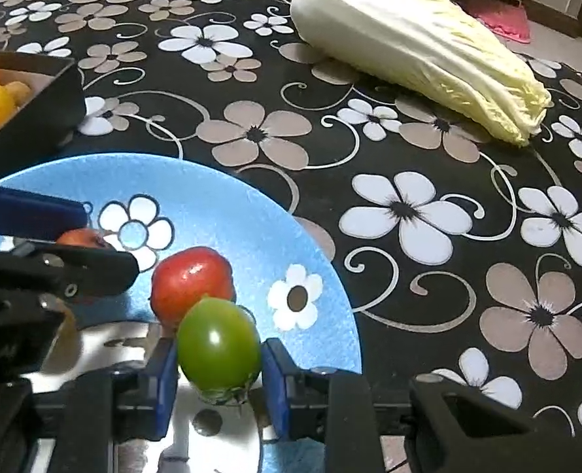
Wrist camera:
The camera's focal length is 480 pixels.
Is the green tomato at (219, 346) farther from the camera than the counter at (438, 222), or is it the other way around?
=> the counter
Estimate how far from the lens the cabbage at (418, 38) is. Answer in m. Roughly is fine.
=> 0.31 m
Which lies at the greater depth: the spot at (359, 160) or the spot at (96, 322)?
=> the spot at (359, 160)
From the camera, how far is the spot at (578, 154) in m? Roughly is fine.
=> 0.33 m
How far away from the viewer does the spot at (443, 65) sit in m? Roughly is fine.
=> 0.31 m
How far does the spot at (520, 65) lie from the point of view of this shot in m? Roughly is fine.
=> 0.30 m
